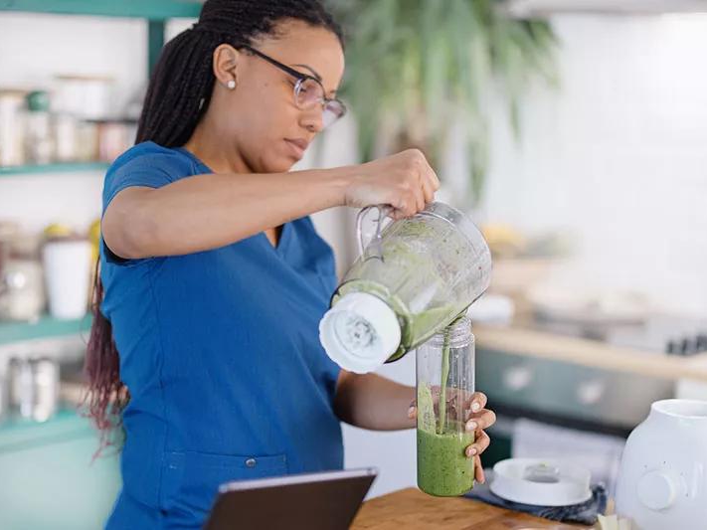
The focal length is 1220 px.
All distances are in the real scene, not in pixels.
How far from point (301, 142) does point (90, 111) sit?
6.54 ft

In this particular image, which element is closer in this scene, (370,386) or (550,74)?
(370,386)

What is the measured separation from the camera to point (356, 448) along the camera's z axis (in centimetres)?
278

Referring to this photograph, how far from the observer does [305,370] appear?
6.33 ft

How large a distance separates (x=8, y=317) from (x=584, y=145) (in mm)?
1987

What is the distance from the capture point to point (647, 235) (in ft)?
13.3

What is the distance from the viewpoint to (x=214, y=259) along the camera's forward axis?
1840mm

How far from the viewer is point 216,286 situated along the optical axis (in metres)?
1.83

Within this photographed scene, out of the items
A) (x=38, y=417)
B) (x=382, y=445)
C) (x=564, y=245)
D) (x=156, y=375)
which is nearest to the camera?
(x=156, y=375)

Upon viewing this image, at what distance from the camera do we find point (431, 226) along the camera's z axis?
5.20 ft

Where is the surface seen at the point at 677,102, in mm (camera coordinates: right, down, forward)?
(1049, -524, 3937)

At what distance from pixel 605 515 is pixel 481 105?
259cm

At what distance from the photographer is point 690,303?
3.94 meters

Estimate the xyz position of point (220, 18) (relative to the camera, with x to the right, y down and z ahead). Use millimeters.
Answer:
(-210, -388, 1920)

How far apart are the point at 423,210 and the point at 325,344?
24 centimetres

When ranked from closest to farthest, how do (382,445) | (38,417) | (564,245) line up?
(382,445) → (38,417) → (564,245)

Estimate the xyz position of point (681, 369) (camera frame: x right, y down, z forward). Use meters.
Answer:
(0.91, 0.29, 3.39)

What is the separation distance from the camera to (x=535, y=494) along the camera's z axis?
197 cm

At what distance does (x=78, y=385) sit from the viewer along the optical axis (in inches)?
148

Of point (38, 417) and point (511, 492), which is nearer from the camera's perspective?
point (511, 492)

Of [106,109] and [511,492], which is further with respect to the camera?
[106,109]

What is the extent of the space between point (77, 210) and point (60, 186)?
101 millimetres

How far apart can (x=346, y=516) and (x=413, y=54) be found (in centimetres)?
291
